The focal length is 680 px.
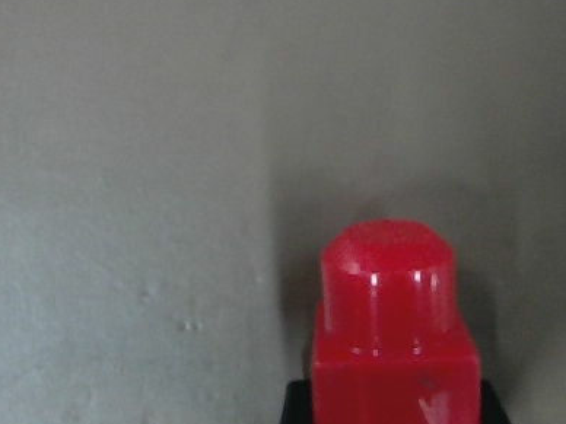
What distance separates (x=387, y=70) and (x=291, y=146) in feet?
0.087

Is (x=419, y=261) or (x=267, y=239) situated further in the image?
(x=267, y=239)

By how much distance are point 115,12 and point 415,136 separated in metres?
0.068

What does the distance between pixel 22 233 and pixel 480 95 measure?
0.104m

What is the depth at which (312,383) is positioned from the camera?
12.8 centimetres

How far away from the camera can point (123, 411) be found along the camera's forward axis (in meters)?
0.162

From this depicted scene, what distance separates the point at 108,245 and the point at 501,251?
88mm

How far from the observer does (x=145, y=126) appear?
0.481ft

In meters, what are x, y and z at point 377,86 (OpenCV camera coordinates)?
(0.020, -0.027, 0.145)

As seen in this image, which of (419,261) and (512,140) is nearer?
(419,261)

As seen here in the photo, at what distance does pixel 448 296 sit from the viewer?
12.9 centimetres

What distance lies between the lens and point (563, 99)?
146 mm

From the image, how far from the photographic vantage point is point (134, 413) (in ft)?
0.531

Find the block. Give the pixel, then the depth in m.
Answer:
(390, 397), 0.126 m

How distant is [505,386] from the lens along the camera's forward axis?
0.530 feet

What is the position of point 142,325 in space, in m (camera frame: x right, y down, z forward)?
(-0.032, 0.026, 0.157)

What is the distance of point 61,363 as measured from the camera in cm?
15.9
